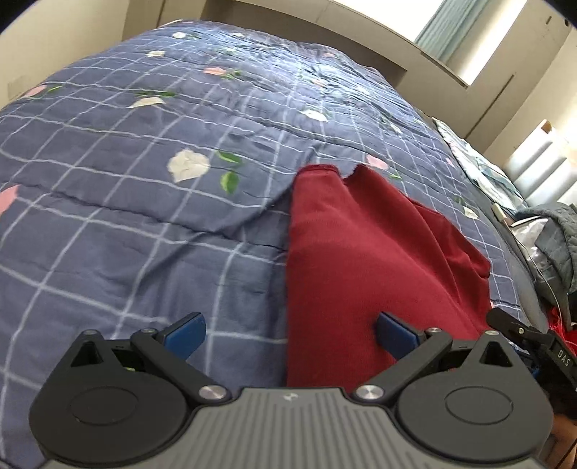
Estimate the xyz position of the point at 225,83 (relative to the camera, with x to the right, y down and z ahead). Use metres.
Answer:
(-0.119, -0.290, 0.392)

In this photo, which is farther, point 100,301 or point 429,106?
point 429,106

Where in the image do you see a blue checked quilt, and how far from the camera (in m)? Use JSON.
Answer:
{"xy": [144, 216], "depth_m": 0.189}

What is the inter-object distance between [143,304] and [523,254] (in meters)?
0.93

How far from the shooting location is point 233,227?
0.22 meters

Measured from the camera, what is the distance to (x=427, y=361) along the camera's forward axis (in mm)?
72

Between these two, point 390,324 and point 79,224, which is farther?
point 79,224

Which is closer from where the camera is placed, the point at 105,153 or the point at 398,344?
the point at 398,344

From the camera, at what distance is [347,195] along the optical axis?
0.749 feet

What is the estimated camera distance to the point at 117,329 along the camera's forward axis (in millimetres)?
137

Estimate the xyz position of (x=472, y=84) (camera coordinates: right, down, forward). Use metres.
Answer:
(1.288, -1.180, 1.316)

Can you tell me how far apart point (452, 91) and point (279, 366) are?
205.8 cm

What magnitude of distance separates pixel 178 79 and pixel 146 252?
13.38 inches

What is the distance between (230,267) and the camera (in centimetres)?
19.8

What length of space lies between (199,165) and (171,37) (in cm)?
61.6

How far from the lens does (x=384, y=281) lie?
0.546ft

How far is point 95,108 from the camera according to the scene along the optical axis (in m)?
0.24

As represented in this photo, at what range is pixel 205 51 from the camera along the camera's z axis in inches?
19.26
